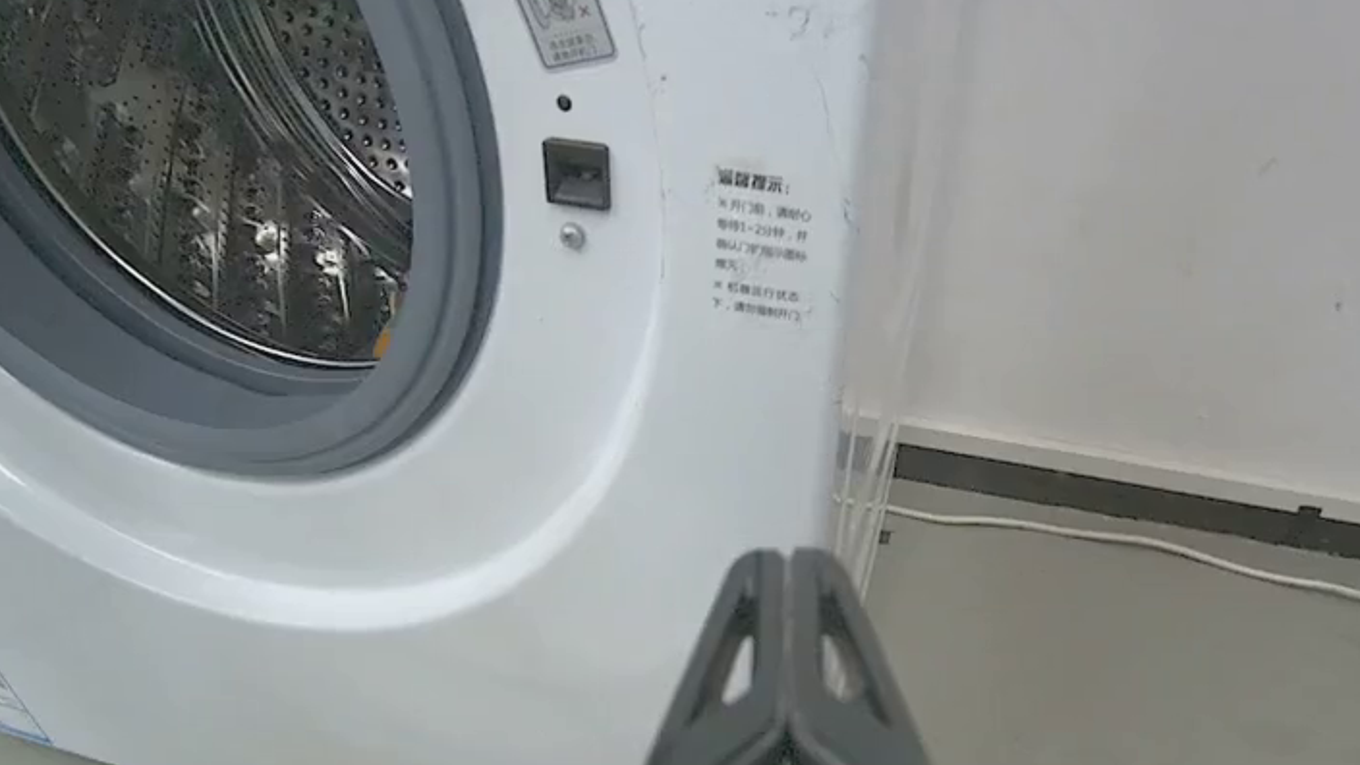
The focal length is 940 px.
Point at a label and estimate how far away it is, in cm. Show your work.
Location: (764, 219)
Edge pixels: (753, 315), (767, 173)
Apparent span = √((767 - 753)² + (315 - 173)²) = 143 px
Physical span ≈ 4.5 cm
Distance from the camera = focal length × physical span / apparent span = 940 × 4.5 / 143 = 29.6 cm
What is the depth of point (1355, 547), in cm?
89.3
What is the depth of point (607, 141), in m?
0.31
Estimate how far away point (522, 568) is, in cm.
42.2
